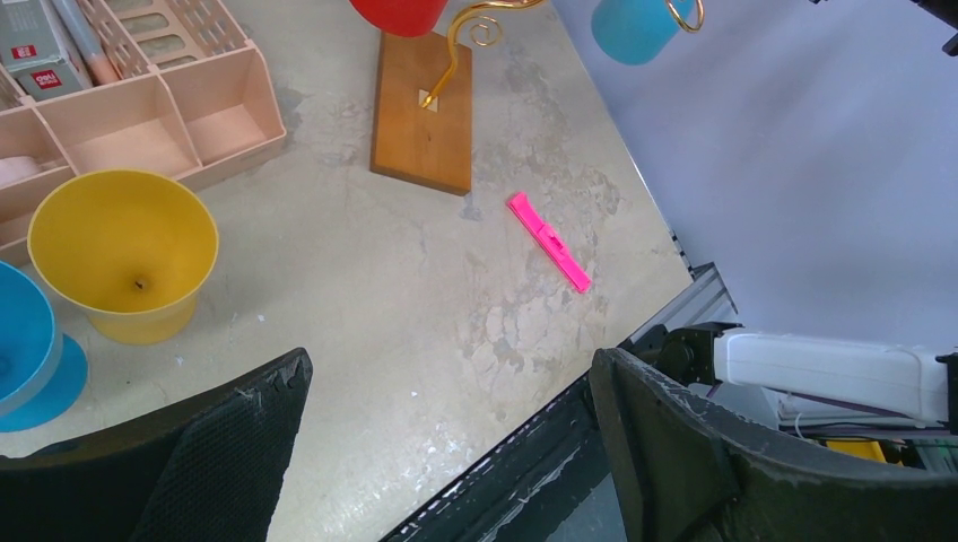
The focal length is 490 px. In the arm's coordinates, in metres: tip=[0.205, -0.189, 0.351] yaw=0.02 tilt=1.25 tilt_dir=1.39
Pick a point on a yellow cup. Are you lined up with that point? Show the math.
Yellow cup: pixel (121, 237)
Spot straight below the gripper: (274, 423)
Offset right in the picture ≈ -0.126 m
Offset up in the picture ≈ 0.106 m
Picture right, in the arm's axes = (cos(yaw), sin(yaw)) = (cos(0.02), sin(0.02)) = (1.000, 0.020)
Picture up, in the arm's axes = (-sin(yaw), cos(yaw)) = (-0.020, 1.000)
Move = offset right * picture right + offset up * picture up = -0.126 * (1.000, 0.020) + 0.106 * (-0.020, 1.000) = (-0.128, 0.103) m
Goal = tip + move = (0.205, -0.189) + (-0.128, 0.103) = (0.077, -0.086) m
Length of the move = sqrt((-0.128)^2 + 0.103^2) = 0.164 m
Lined up (within 0.02 m)? 0.164 >= 0.02, so no
